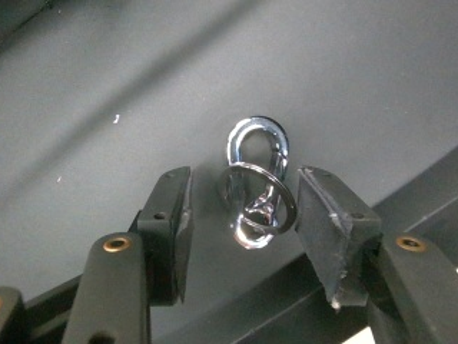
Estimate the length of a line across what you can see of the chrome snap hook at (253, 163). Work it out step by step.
Real size: about 5.0 cm
Edge pixels: (247, 117), (264, 245)
Apparent size = sqrt((264 - 247)^2 + (245 - 117)^2) = 129 px
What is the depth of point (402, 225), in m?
0.12
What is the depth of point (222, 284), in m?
0.12
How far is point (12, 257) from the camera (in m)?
0.13
